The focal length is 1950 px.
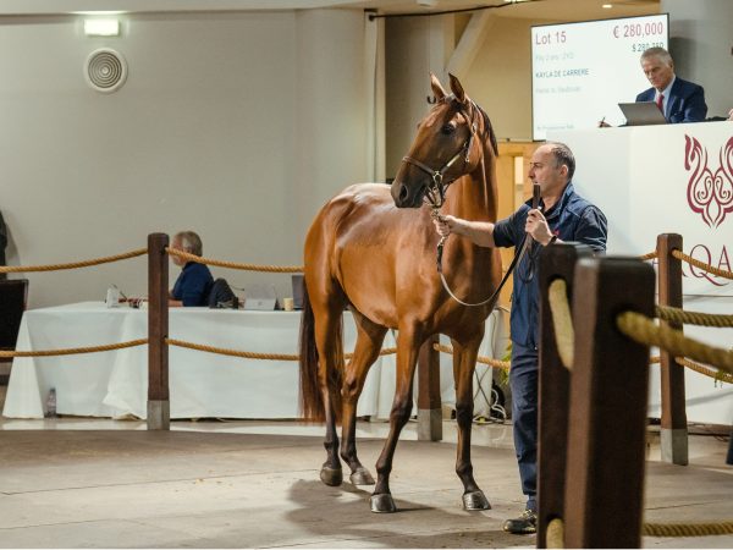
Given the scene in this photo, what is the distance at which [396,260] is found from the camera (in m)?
8.43

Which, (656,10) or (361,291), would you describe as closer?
(361,291)

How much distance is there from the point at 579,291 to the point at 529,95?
18.3 m

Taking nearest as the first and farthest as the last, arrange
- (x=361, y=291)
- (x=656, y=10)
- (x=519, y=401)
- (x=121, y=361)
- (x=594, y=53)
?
(x=519, y=401) < (x=361, y=291) < (x=121, y=361) < (x=594, y=53) < (x=656, y=10)

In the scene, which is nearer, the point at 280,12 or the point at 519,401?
the point at 519,401

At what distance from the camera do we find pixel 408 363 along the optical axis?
26.8 ft

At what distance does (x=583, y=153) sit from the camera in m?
11.1

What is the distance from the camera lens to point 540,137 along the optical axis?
53.8ft

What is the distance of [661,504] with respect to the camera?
8.27 metres

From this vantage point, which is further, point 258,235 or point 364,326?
point 258,235

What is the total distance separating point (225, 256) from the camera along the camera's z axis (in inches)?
742

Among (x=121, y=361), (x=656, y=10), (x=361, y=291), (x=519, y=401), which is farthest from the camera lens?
(x=656, y=10)

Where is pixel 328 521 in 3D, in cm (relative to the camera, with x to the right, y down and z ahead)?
(-15, 98, 781)

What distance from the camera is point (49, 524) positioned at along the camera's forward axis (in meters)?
7.55

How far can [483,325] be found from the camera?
831 centimetres

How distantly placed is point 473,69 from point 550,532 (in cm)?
1741

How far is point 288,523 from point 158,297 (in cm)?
458

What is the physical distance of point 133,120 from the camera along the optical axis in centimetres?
1880

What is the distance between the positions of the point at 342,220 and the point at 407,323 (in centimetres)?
132

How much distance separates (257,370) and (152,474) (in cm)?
353

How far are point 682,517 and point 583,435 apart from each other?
5231 millimetres

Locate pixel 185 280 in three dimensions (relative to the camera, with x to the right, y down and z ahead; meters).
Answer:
(-1.27, 0.04, 13.69)

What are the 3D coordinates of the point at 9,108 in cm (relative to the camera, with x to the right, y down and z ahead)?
(-344, -160, 1880)
